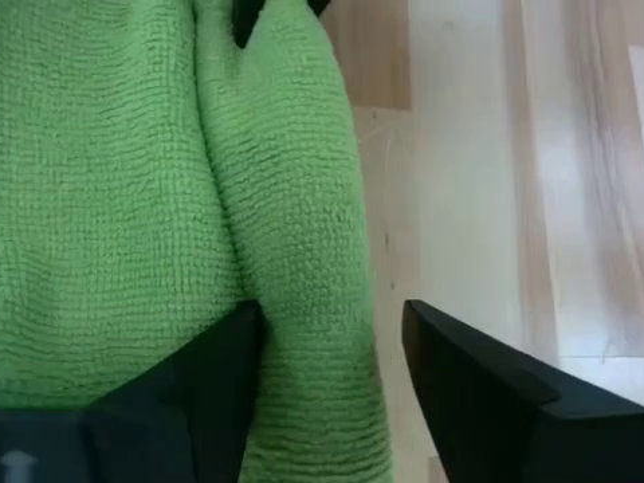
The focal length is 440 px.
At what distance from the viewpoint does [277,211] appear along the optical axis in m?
0.107

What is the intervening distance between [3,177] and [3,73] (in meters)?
0.028

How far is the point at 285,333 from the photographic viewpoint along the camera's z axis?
107 mm

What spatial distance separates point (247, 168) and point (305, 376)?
0.054 metres

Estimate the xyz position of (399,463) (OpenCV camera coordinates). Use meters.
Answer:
(0.019, 0.056, 0.111)

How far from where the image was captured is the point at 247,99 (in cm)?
11.5

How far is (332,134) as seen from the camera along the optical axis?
11.0cm

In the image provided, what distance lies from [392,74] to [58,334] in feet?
0.374

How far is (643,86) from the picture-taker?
15.3 centimetres

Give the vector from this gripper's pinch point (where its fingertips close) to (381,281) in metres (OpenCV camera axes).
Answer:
(0.015, -0.010, 0.008)

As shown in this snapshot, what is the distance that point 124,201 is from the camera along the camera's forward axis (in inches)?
4.30

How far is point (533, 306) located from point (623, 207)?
0.047m

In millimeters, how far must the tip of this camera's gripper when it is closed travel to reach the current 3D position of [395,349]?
21

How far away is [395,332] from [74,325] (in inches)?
3.20

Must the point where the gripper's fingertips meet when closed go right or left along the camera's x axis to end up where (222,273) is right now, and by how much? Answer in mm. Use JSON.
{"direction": "left", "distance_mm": 27}

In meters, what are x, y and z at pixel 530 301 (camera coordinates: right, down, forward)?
(0.059, 0.017, 0.128)

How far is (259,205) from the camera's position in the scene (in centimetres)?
10.9

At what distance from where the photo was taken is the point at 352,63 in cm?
12.6

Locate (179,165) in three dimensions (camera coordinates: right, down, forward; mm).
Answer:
(-37, -20, 111)

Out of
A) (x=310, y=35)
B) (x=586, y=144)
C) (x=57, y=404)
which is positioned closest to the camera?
(x=57, y=404)

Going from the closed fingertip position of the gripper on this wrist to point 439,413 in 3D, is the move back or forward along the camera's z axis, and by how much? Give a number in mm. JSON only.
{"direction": "back", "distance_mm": 22}

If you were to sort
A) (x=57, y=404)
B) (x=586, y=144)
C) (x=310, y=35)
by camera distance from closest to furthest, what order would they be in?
1. (x=57, y=404)
2. (x=310, y=35)
3. (x=586, y=144)

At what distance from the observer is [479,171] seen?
0.131 meters

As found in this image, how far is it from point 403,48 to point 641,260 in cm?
9.8

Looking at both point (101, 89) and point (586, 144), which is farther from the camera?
point (586, 144)

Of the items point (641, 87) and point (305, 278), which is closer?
point (305, 278)

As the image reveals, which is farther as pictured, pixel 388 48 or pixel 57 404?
pixel 388 48
